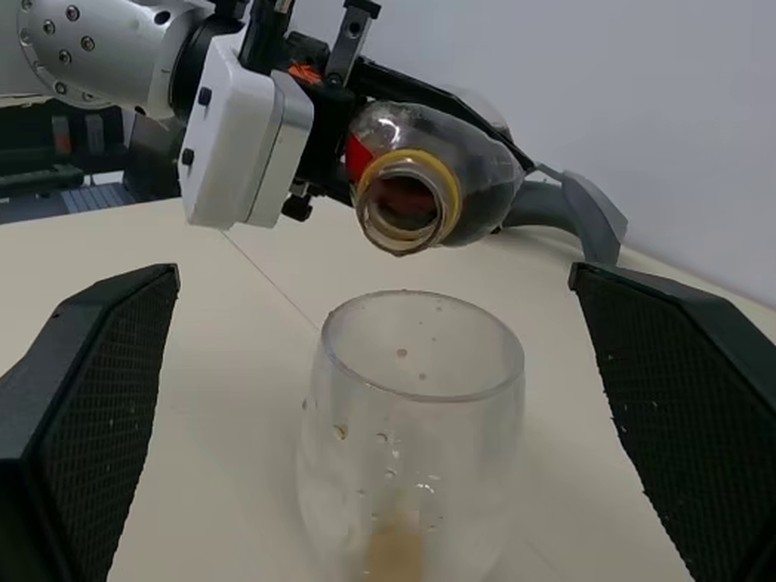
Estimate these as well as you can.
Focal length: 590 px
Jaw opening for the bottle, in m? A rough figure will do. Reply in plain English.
The bottle: about 0.06 m.
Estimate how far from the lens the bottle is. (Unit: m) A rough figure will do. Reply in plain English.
0.17 m from the camera.
